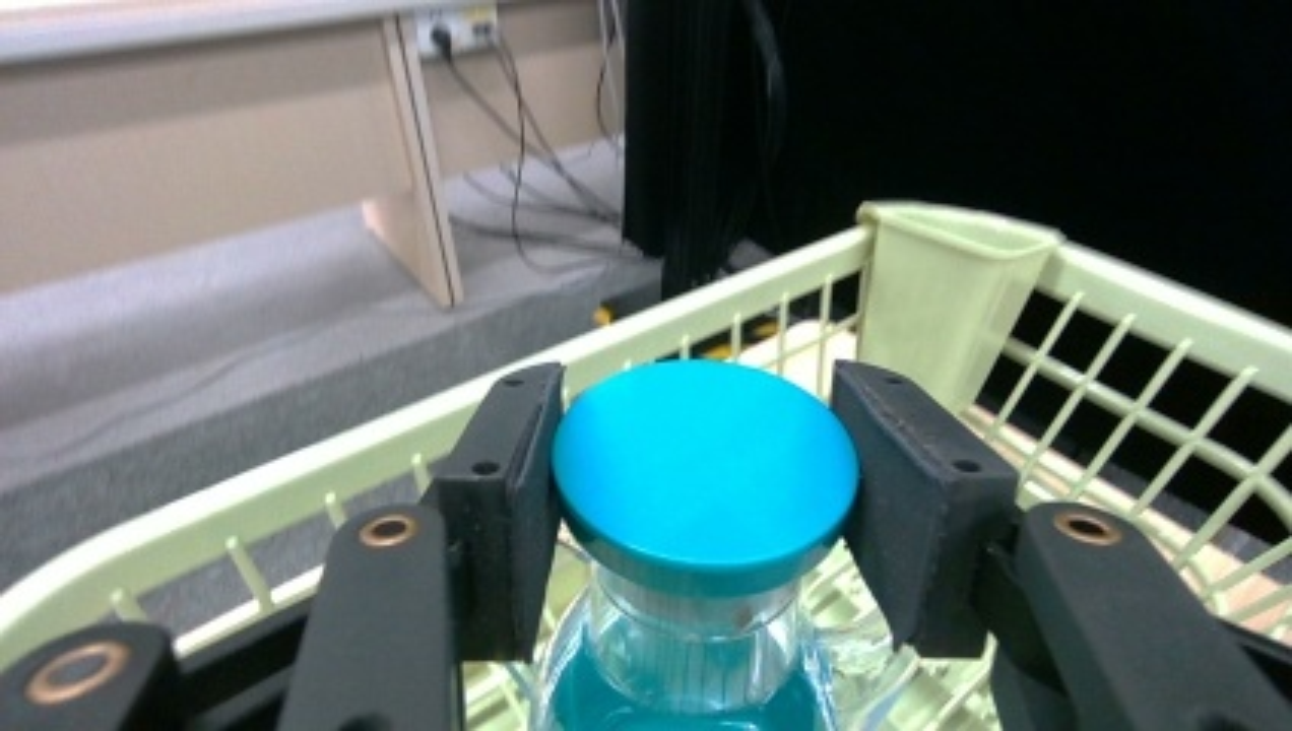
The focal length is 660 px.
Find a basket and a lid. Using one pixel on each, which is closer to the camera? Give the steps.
Basket: pixel (1196, 342), depth ~ 28.1 cm
Lid: pixel (705, 467), depth ~ 8.2 cm
Compare the depths: 8.2 < 28.1
Closer: lid
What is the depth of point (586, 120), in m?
1.575
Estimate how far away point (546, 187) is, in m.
1.861
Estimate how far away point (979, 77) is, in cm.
90.3
